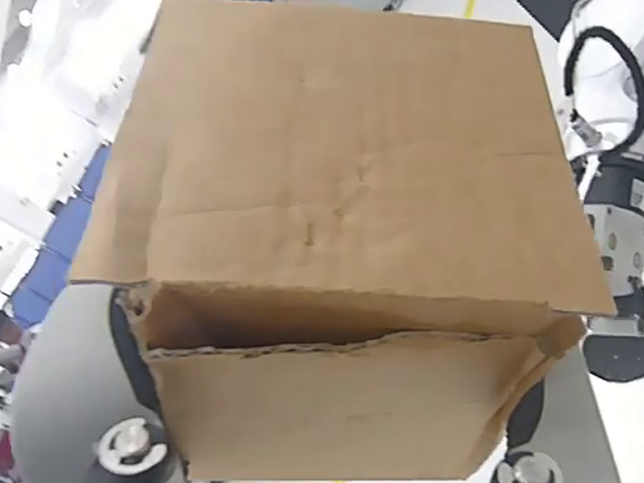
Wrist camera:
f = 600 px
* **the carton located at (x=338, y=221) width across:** 8 centimeters
